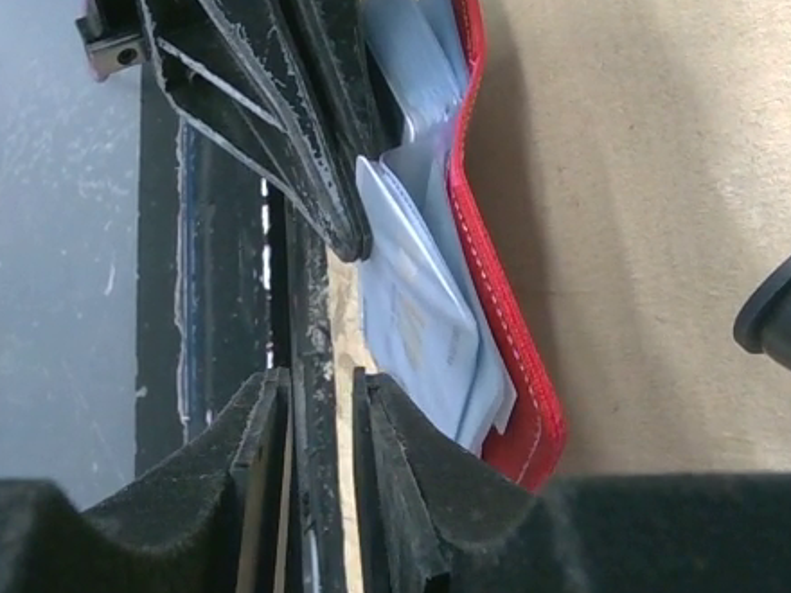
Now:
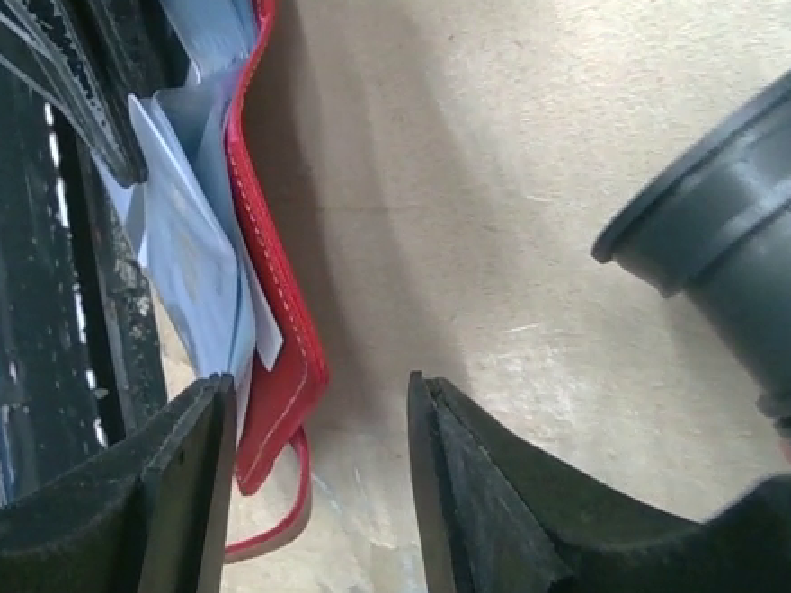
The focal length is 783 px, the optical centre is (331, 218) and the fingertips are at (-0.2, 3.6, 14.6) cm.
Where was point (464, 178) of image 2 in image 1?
[637, 267]
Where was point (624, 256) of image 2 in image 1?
[770, 344]
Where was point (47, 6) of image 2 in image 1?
[282, 65]
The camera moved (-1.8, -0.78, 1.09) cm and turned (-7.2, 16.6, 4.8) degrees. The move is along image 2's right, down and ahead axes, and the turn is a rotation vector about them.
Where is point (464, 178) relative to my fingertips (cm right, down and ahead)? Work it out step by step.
Match in image 1: (637, 267)
Lens distortion: small
With the camera's turn undone = (637, 267) rotated by (7.2, -16.6, -4.8) degrees = (395, 153)
Disparity in x = 395 - 464 = -69 px
Pixels from centre = 395 - 331 = 64 px
Depth = (focal length × move right - pixels from centre × move ahead) / disparity = (783 × (-1.8) - 64 × 1.09) / (-69) = (-1409.4 - 69.76) / (-69) = -1479.16 / (-69) = 21.4 cm
Right of the camera = (x - centre x) × depth / focal length = (464 - 331) × 21.4 / 783 = 3.6 cm
Down from the camera = (y - centre y) × depth / focal length = (178 - 218) × 21.4 / 783 = -1.1 cm
From the fingertips = (right, down, depth) - fingertips = (3.6, -1.1, 21.4) - (-0.2, 3.6, 14.6) = (3.8, -4.7, 6.8) cm
Between the fingers? no
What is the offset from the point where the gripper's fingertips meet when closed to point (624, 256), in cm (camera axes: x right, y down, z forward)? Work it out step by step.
Match in image 1: (770, 344)
Lens distortion: small
With the camera's turn undone = (770, 344) rotated by (7.2, -16.6, -4.8) degrees = (508, 212)
Disparity in x = 508 - 624 = -116 px
Pixels from centre = 508 - 331 = 177 px
Depth = (focal length × move right - pixels from centre × move ahead) / disparity = (783 × (-1.8) - 177 × 1.09) / (-116) = (-1409.4 - 192.93) / (-116) = -1602.33 / (-116) = 13.8 cm
Right of the camera = (x - centre x) × depth / focal length = (624 - 331) × 13.8 / 783 = 5.2 cm
Down from the camera = (y - centre y) × depth / focal length = (256 - 218) × 13.8 / 783 = 0.7 cm
From the fingertips = (right, down, depth) - fingertips = (5.2, 0.7, 13.8) - (-0.2, 3.6, 14.6) = (5.4, -2.9, -0.8) cm
Between the fingers? no
